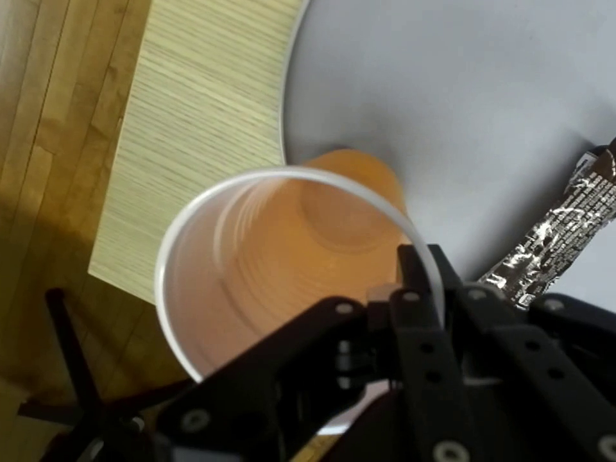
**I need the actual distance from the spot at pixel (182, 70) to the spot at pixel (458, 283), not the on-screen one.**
That's roughly 0.198 meters.

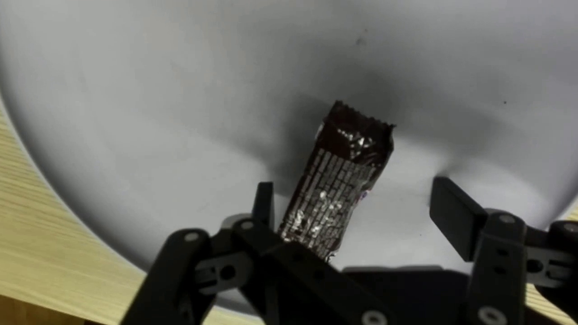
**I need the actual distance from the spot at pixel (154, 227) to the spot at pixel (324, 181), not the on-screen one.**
That's roughly 0.118 meters.

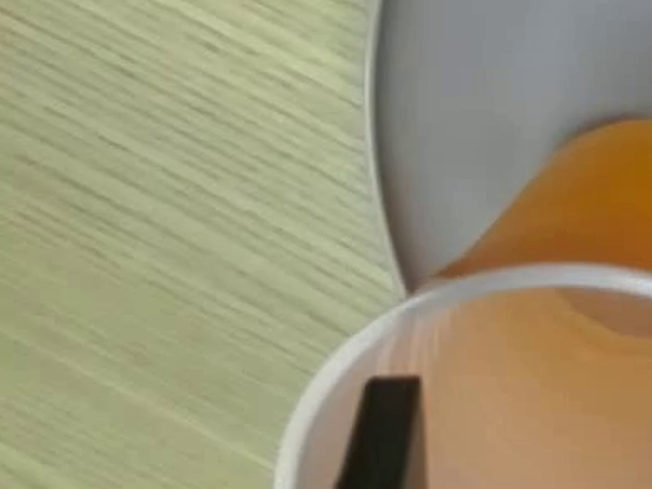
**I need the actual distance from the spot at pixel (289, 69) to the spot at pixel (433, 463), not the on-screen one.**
That's roughly 0.110 meters.

